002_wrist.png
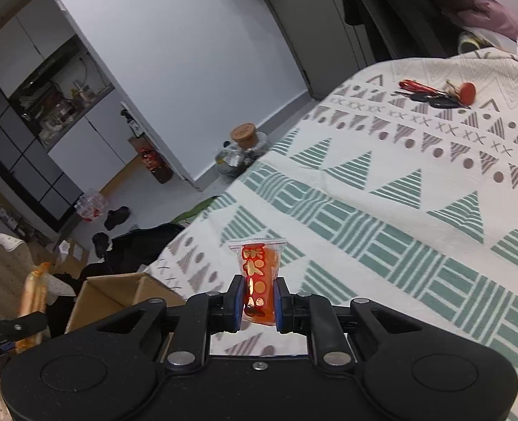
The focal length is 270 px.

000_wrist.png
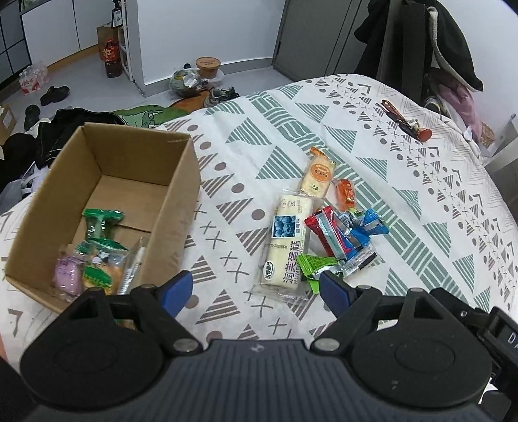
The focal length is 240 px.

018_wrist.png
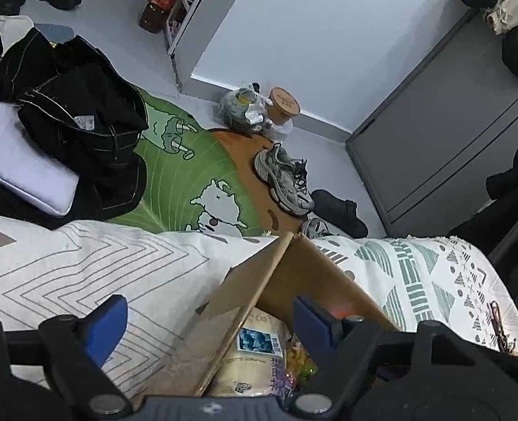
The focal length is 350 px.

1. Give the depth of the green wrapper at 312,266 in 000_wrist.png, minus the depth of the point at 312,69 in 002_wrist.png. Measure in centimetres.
-113.4 centimetres.
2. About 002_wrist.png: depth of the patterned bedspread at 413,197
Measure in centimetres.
Approx. 26.2 centimetres.
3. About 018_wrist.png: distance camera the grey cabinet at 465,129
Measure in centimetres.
Approx. 120.8 centimetres.
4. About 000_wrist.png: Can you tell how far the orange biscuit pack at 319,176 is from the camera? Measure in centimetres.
Approx. 31.2 centimetres.
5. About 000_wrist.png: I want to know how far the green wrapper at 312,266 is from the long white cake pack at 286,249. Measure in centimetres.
Approx. 3.3 centimetres.
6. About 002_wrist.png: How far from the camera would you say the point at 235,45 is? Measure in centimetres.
Approx. 117.3 centimetres.
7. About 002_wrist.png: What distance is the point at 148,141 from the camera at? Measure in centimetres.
Approx. 151.4 centimetres.
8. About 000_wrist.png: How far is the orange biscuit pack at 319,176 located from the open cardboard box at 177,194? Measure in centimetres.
Approx. 19.0 centimetres.
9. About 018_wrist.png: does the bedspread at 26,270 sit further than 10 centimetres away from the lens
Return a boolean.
True
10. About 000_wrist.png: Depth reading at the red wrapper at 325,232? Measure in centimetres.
Approx. 24.9 centimetres.
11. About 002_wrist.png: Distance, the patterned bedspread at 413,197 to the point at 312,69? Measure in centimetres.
Approx. 136.3 centimetres.
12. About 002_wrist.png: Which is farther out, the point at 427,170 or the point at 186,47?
The point at 186,47.
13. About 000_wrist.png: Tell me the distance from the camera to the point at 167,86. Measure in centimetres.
Approx. 110.5 centimetres.
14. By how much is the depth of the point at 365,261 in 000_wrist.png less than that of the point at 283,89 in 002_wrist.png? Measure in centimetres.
117.0 centimetres.
